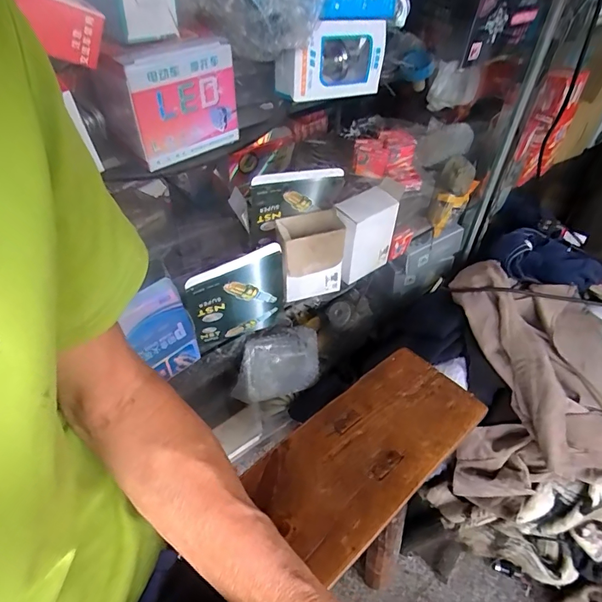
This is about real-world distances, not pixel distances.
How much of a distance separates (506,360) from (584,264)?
327 millimetres

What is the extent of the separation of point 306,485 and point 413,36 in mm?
597

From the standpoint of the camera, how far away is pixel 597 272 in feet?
3.00

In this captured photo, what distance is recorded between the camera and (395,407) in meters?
0.56

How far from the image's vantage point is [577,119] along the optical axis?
103.4 cm

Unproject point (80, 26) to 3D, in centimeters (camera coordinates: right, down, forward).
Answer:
(-14.5, -18.1, 28.3)

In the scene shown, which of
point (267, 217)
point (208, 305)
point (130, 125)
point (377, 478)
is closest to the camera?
point (130, 125)

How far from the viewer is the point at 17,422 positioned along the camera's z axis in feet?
0.61

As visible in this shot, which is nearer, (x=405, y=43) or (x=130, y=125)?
(x=130, y=125)

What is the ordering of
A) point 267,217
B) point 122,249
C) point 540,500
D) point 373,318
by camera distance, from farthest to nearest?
point 373,318
point 540,500
point 267,217
point 122,249

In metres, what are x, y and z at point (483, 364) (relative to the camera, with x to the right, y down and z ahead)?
(0.317, 0.111, 0.746)

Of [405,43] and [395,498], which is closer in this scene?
[395,498]

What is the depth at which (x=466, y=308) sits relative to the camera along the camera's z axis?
779mm

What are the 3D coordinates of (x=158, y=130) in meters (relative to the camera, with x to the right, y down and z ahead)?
(-0.119, -0.141, 0.357)

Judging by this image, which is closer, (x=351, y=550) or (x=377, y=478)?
(x=351, y=550)

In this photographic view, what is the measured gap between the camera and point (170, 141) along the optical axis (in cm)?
36.6

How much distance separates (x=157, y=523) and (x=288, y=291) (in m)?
0.40

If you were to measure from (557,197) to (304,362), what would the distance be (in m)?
0.89

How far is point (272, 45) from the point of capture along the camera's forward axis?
14.91 inches

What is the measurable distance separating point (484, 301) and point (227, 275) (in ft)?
1.61

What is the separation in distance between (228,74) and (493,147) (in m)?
0.71

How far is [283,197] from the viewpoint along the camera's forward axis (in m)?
0.60

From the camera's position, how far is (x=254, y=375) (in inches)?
30.06
